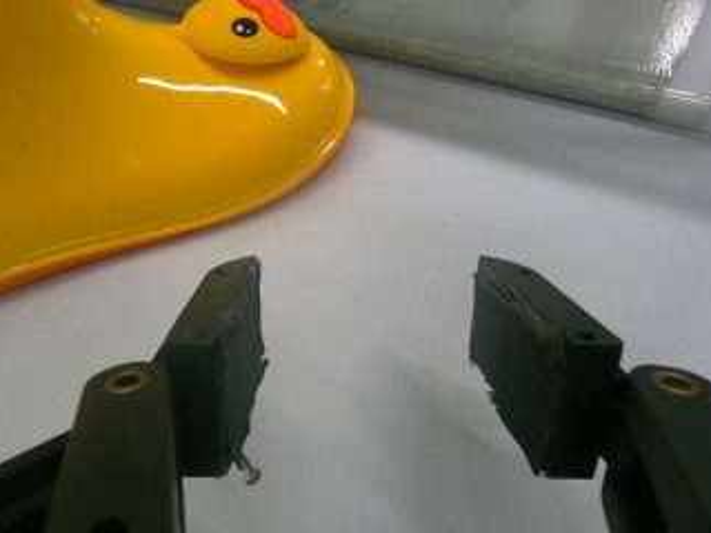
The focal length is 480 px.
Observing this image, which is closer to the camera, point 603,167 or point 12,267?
point 12,267

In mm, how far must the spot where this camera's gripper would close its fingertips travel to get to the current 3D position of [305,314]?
42

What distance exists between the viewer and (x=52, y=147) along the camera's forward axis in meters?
0.146

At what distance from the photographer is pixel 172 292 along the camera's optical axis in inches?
6.27

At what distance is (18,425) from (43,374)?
16 mm

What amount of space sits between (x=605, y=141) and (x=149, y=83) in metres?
0.164

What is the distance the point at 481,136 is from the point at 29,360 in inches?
7.05

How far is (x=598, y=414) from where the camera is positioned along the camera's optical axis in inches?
2.87

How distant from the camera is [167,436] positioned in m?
0.055

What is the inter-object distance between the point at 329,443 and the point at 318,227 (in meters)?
0.075

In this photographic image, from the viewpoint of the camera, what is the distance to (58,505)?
0.152 feet

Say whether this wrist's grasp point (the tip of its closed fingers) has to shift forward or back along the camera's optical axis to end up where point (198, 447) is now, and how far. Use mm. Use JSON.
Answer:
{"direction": "back", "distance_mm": 41}

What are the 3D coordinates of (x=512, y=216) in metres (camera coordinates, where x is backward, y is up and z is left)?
(-0.167, 0.017, -0.053)

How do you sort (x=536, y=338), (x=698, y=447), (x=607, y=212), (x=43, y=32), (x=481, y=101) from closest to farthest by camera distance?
(x=698, y=447) → (x=536, y=338) → (x=43, y=32) → (x=607, y=212) → (x=481, y=101)

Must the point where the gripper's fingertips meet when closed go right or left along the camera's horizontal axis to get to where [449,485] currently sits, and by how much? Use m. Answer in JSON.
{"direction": "right", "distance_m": 0.021}

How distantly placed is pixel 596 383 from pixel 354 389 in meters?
0.073

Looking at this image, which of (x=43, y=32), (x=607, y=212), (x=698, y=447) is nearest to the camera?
(x=698, y=447)

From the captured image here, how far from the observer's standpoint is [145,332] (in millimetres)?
150

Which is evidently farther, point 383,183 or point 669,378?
point 383,183

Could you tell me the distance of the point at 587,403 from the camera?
0.072 meters

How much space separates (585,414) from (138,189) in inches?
5.67

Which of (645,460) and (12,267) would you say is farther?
(12,267)

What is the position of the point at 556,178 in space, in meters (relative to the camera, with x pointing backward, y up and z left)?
(-0.175, 0.031, -0.071)

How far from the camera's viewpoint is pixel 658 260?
15.1cm

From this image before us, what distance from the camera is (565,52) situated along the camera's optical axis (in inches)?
8.62

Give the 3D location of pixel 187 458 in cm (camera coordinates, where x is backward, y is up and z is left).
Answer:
(-7.1, -2.9, 2.5)

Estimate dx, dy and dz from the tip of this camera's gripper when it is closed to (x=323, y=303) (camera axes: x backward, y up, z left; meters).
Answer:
(-0.039, -0.005, 0.012)
